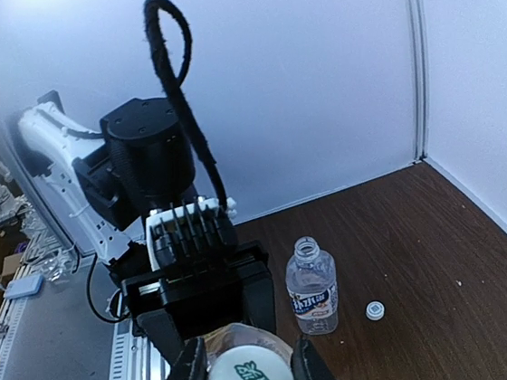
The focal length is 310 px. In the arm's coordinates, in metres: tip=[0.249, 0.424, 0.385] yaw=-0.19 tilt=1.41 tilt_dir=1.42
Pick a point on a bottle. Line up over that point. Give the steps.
Bottle: pixel (310, 271)
Where the gripper would land: below the picture
Error right in the picture: about 0.030 m
Error up in the picture: about 0.206 m
Picture right, in the arm's axes = (cos(yaw), sin(yaw)) = (cos(-0.19), sin(-0.19)) = (0.982, -0.189)
Picture up, in the arm's axes = (-sin(yaw), cos(yaw)) = (0.189, 0.982)
Move = error right * picture right + error up * picture up = 0.030 * (0.982, -0.189) + 0.206 * (0.189, 0.982) = (0.068, 0.197) m
New position = tip + move = (0.249, 0.424) + (0.068, 0.197) = (0.317, 0.621) m
Distance to move = sqrt(0.068^2 + 0.197^2) = 0.208 m
Lined up before the move (within 0.02 m)? 0.208 >= 0.02, so no
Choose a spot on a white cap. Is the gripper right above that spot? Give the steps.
White cap: pixel (249, 374)
Where the gripper would land: below the picture
Error right in the picture: about 0.002 m
Error up in the picture: about -0.010 m (as if seen from straight overhead; perspective puts the point's pixel above the landing spot)
Picture right, in the arm's axes = (cos(yaw), sin(yaw)) = (cos(-0.19), sin(-0.19)) = (0.982, -0.189)
Picture up, in the arm's axes = (-sin(yaw), cos(yaw)) = (0.189, 0.982)
Move = error right * picture right + error up * picture up = 0.002 * (0.982, -0.189) + (-0.010) * (0.189, 0.982) = (0.000, -0.010) m
New position = tip + move = (0.249, 0.424) + (0.000, -0.010) = (0.249, 0.414) m
Distance to move = sqrt(0.000^2 + (-0.010)^2) = 0.010 m
Lined up (within 0.02 m)? 0.010 < 0.02, so yes
